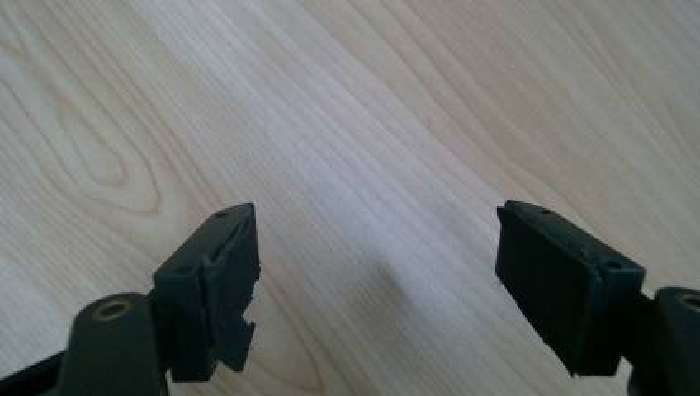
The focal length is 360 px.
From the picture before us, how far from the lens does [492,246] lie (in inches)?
5.70

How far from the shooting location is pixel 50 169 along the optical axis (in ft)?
0.359

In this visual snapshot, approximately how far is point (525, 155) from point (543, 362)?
0.086m

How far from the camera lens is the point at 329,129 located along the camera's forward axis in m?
0.139

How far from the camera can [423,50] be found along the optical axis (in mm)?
163

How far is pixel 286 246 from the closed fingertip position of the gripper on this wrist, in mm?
33

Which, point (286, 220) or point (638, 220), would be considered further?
point (638, 220)

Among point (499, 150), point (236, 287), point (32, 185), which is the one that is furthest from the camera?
point (499, 150)

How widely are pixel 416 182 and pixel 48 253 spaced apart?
123 mm

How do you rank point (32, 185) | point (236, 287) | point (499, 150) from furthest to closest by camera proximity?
point (499, 150) > point (32, 185) > point (236, 287)

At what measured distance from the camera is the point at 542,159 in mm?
165

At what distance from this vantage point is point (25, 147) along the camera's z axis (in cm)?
10.9

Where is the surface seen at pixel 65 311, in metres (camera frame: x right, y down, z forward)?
(-0.080, 0.032, 0.101)

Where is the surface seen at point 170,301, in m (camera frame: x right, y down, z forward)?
(-0.032, 0.018, 0.063)

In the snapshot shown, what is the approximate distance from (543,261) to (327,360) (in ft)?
0.241

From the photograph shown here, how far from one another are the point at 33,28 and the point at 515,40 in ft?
0.663

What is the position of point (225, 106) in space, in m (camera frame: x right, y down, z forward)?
(-0.045, -0.033, 0.130)

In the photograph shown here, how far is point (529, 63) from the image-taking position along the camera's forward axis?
0.591 ft

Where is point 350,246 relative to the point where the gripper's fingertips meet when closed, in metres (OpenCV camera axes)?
(-0.008, 0.011, 0.016)

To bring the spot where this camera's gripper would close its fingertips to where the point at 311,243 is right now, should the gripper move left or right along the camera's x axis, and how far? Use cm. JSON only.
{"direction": "left", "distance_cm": 2.2}

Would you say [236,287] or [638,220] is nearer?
[236,287]

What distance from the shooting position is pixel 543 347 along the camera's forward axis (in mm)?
138

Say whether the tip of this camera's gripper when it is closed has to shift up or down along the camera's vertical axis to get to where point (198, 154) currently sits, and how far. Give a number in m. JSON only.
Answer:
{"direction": "up", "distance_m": 0.021}

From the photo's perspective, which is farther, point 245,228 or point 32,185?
point 32,185

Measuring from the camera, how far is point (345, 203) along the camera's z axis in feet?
0.435

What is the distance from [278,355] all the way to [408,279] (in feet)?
0.170

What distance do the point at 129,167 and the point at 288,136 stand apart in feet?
0.175
